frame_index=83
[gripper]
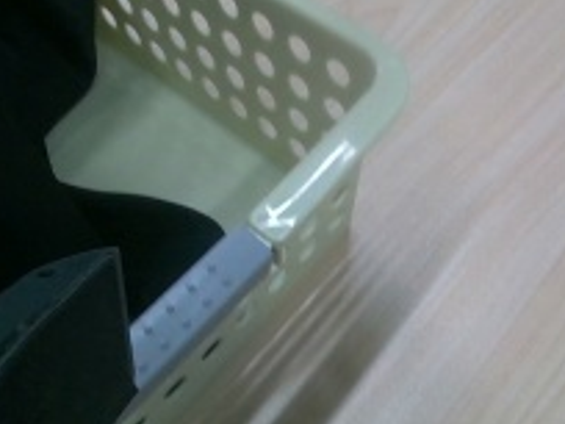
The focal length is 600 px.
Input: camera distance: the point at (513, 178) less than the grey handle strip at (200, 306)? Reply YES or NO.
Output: NO.
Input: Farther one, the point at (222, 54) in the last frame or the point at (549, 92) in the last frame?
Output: the point at (549, 92) in the last frame
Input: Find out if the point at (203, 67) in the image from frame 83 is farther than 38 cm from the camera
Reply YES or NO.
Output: NO.
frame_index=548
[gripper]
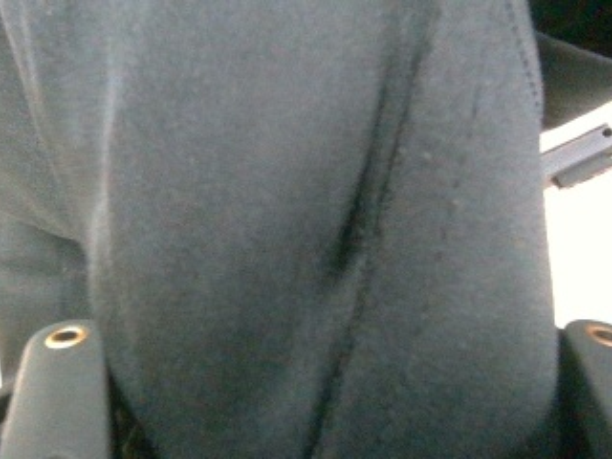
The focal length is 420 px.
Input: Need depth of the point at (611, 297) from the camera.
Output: Roughly 18.4 cm from the viewpoint.
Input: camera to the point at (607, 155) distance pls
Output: 16.1 cm or so.
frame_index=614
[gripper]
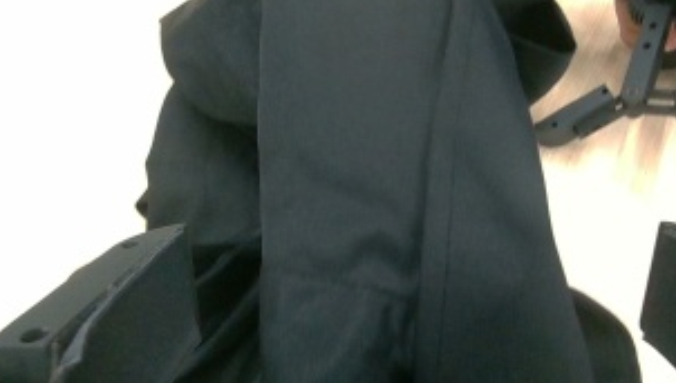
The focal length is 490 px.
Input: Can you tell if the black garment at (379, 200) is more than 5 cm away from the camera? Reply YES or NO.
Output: YES.
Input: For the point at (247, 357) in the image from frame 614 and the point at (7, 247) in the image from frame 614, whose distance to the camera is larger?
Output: The point at (7, 247) in the image from frame 614, it's more distant.
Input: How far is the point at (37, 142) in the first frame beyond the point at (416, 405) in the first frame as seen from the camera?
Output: The point at (37, 142) in the first frame is farther by 5.4 cm.
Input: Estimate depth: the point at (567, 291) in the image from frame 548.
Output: It's roughly 17.9 cm from the lens.
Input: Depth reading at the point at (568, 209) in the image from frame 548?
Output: Close to 19.8 cm.
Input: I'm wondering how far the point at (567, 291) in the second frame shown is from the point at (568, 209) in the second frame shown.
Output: The distance is about 4.2 cm.
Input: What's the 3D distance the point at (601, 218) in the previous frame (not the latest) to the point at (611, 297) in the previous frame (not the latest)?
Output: Looks like 3.8 cm.
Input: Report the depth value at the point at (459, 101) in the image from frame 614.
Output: Around 11.9 cm.
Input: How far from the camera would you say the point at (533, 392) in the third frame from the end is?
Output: About 19.6 cm.
